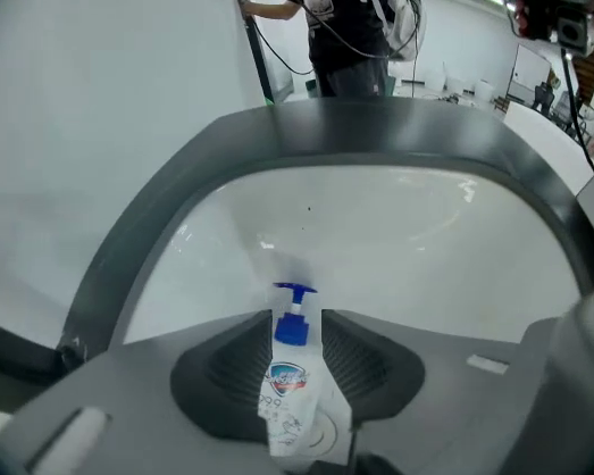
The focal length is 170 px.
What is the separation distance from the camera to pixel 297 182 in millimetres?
130

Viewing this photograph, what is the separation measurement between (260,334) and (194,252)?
76 mm

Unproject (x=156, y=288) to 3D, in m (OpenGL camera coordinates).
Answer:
(-0.091, -0.033, -0.091)

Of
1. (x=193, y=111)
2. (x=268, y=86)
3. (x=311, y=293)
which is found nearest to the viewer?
(x=311, y=293)

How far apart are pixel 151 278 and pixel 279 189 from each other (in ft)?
0.370

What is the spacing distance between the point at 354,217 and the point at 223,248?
11.4cm

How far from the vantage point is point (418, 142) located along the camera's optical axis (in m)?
0.115

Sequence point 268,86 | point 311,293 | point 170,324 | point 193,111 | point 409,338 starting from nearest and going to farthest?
point 409,338, point 170,324, point 311,293, point 193,111, point 268,86

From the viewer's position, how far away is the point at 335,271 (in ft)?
0.518

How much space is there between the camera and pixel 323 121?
0.521 ft

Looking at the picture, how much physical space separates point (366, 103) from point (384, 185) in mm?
154

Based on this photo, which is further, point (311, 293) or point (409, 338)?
point (311, 293)

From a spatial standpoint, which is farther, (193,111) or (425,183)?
(193,111)

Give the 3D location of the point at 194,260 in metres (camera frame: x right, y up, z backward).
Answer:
(-0.076, -0.018, -0.117)

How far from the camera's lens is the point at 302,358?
0.129 metres

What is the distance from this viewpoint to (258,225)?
0.153 m

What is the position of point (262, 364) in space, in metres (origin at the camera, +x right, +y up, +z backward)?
(-0.023, -0.086, -0.101)

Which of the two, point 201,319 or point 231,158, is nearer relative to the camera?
point 201,319

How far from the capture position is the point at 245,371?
8.3cm

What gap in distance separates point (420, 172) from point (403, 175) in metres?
0.014

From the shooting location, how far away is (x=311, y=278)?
0.163 metres

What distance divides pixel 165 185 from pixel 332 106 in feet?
0.718

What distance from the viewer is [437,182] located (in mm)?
108
